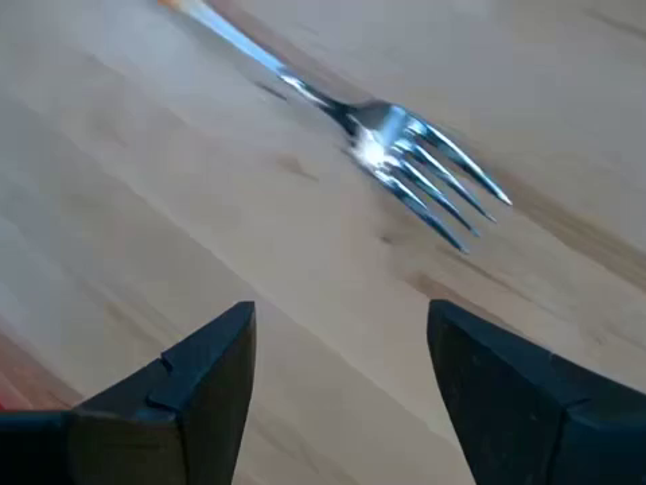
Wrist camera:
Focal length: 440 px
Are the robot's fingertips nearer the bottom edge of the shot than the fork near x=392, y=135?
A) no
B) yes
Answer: B
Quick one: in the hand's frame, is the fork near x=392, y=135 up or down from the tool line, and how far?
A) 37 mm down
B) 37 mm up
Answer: B
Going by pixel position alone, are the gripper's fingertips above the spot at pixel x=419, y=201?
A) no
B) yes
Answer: A
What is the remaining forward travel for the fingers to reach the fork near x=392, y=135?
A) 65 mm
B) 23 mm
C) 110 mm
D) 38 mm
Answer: A
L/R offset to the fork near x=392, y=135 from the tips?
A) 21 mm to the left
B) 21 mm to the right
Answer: B
